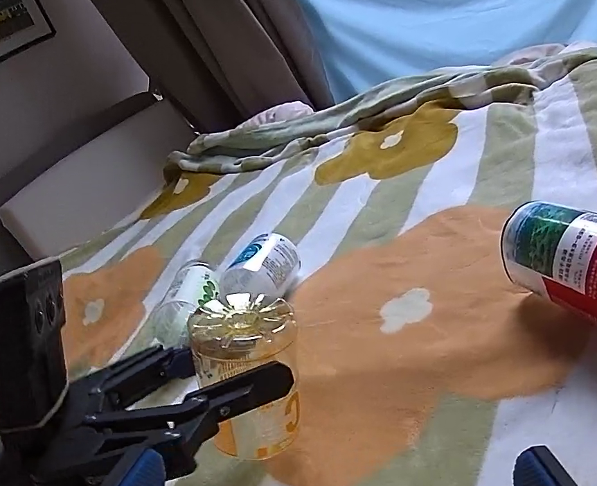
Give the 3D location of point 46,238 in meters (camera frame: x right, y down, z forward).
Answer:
(-0.667, -0.045, 0.996)

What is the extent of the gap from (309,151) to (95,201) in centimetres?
66.2

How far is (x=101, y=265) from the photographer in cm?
76.2

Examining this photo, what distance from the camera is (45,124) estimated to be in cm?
111.7

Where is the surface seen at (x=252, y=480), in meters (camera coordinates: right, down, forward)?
(-0.032, 0.147, 0.238)

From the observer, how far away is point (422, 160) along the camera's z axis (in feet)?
1.794

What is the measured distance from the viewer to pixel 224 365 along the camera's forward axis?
18.4cm

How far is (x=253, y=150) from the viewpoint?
3.146ft

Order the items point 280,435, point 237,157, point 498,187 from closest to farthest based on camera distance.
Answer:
point 280,435 < point 498,187 < point 237,157

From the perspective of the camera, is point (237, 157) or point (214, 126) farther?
point (214, 126)

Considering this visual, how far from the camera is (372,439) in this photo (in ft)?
0.730

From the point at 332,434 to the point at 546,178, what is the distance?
31.5 centimetres

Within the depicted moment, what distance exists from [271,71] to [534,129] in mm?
851

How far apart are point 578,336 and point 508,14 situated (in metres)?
1.054

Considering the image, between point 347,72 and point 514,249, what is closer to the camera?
point 514,249

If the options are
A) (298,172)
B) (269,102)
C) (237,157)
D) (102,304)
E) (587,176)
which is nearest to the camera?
(587,176)

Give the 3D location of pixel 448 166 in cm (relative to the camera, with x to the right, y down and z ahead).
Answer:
(18.0, -10.0, 49.8)

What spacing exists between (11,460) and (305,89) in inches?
47.78

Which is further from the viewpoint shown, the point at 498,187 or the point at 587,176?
the point at 498,187

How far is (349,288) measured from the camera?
377mm

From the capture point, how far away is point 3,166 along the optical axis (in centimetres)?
99.9

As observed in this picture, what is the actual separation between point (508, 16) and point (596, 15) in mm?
241

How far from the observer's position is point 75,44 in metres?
1.226
